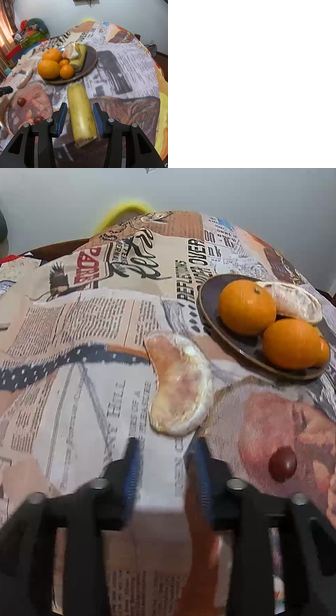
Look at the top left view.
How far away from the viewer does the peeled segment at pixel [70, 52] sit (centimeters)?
19.8
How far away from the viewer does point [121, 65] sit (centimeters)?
20.8
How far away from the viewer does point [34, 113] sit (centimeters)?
14.8
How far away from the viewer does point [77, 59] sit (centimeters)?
19.8
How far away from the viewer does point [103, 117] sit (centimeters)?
8.2
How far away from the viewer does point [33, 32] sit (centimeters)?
110.0
